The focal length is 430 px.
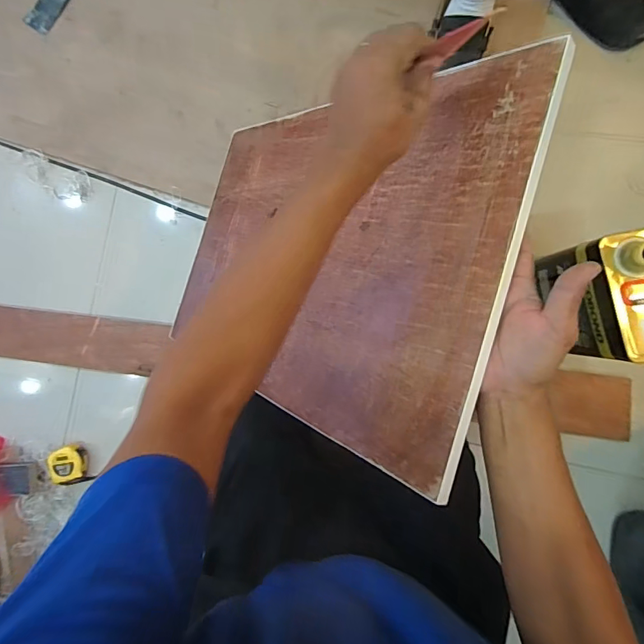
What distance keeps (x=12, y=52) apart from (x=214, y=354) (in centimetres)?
102.5

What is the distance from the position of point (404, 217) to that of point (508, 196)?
113 millimetres

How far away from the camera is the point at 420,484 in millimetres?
399

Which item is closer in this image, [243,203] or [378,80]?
[378,80]

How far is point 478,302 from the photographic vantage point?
392mm

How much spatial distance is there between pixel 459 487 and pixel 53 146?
0.996 meters

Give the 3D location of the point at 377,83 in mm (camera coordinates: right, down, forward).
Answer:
(44, -191, 329)

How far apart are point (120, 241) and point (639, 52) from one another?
1060 mm

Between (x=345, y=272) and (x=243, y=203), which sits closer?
(x=345, y=272)

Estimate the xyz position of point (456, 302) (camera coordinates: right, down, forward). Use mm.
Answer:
(125, -20, 408)

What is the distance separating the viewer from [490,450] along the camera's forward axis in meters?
0.406

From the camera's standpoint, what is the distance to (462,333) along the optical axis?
399 millimetres

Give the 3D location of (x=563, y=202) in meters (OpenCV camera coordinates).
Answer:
(0.474, -0.239, 0.852)

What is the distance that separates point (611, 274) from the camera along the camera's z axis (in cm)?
56.7

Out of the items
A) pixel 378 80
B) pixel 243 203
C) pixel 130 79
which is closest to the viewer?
pixel 378 80

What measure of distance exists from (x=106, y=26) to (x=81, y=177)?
1.084ft

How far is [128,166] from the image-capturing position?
853 millimetres

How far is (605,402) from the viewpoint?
769 millimetres

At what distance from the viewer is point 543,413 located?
1.257ft

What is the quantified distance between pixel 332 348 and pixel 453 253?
0.179 m

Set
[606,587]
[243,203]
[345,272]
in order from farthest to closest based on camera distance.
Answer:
[243,203], [345,272], [606,587]

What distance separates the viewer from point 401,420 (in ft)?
1.395

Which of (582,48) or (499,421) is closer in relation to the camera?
(499,421)
